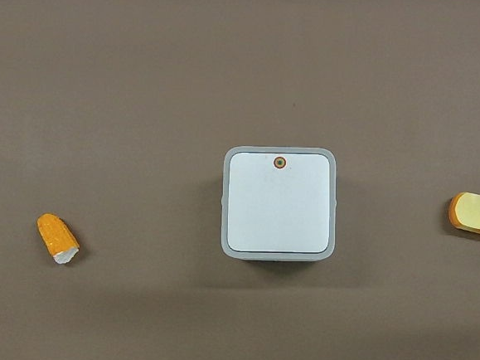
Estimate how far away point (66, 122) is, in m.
0.894
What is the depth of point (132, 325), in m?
0.853
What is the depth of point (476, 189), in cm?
88.7
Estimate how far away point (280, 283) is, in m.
0.862
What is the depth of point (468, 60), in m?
0.921
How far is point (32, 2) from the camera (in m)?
0.926
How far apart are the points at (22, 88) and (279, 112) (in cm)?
40.8
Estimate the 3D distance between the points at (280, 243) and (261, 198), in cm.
6.5
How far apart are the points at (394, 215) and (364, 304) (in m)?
0.146
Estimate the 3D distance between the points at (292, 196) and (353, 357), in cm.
27.2
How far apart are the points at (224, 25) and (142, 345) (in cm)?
52.3
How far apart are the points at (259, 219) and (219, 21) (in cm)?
37.2
